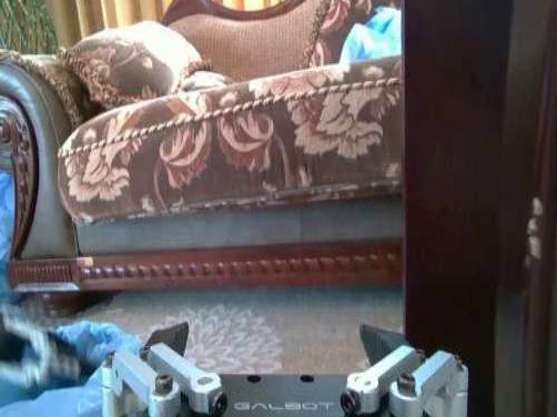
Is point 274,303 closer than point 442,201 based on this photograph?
No

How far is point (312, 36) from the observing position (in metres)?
1.402

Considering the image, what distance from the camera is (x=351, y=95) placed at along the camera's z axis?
2.596 feet

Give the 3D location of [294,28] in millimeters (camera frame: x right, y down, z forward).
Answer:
(70, -613, 1655)

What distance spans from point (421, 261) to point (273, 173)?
375mm

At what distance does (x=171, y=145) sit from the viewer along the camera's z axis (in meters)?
0.856

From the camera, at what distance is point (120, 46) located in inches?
41.88

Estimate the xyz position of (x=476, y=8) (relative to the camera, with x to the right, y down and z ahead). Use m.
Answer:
(0.244, -0.186, 0.465)

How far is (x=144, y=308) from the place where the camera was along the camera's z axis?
1.103m

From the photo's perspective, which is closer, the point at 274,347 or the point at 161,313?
the point at 274,347

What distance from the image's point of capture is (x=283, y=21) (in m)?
1.676

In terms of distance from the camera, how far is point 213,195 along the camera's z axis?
855 millimetres

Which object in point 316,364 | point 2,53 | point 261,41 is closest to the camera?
point 316,364

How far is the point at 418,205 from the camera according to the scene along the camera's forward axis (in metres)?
0.527

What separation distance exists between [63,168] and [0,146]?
25.5cm

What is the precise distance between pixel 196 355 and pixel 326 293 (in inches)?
15.61

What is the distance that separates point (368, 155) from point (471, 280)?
0.316 metres

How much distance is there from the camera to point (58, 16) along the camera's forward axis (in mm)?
2513

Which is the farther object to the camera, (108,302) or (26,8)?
(26,8)

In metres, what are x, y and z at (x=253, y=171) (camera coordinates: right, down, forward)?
(-0.058, -0.063, 0.828)

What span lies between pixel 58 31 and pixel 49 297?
6.733ft

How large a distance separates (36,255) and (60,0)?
6.732ft

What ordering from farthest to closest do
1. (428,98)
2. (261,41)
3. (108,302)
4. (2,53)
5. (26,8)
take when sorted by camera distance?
(26,8) > (261,41) > (108,302) > (2,53) > (428,98)
